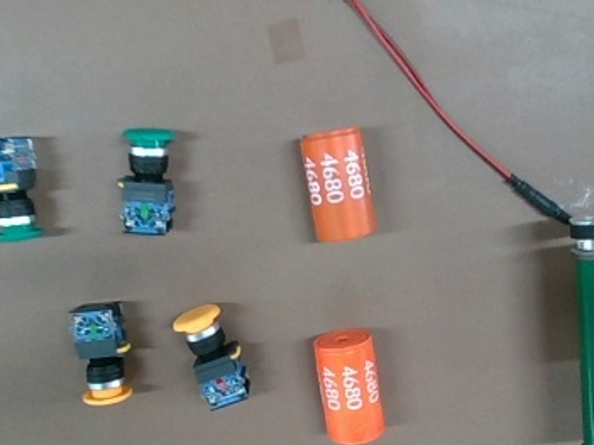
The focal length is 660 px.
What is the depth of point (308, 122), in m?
0.502
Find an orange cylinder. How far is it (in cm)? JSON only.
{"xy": [334, 154], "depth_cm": 46.9}
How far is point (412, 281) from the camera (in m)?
0.525
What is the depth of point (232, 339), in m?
0.538
